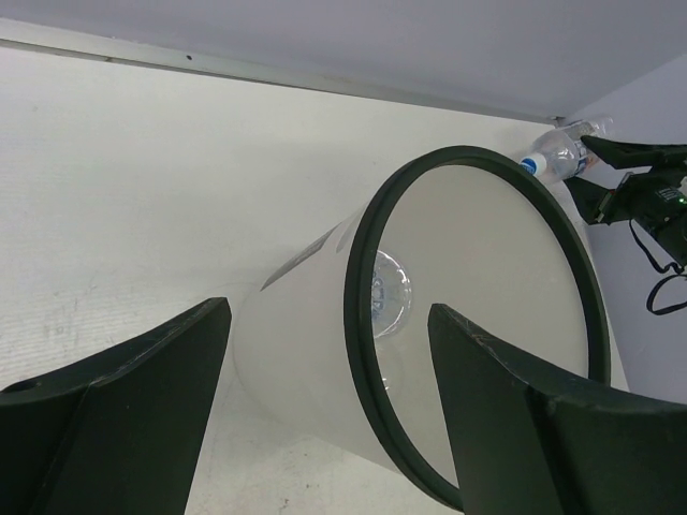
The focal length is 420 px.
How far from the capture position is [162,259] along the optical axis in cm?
38.2

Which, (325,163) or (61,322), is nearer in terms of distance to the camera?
(61,322)

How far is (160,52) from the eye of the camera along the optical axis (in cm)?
43.7

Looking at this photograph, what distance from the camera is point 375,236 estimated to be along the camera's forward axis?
194 millimetres

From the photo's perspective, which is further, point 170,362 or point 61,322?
point 61,322

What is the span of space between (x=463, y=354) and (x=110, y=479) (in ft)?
0.271

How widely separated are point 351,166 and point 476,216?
0.868 ft

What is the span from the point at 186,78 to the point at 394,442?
410 millimetres

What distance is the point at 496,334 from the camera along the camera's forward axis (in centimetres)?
30.4

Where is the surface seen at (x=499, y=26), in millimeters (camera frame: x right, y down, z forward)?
(199, -297, 526)

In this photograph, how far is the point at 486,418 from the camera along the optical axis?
9.1 centimetres

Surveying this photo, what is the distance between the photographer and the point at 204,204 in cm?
41.4

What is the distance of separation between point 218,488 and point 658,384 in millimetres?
717

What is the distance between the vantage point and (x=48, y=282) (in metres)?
0.334

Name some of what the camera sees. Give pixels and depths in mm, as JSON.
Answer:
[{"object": "bin", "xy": [301, 343], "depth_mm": 245}]

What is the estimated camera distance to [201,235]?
15.95 inches

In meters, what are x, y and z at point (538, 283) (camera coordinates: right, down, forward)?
(0.138, 0.015, 0.294)
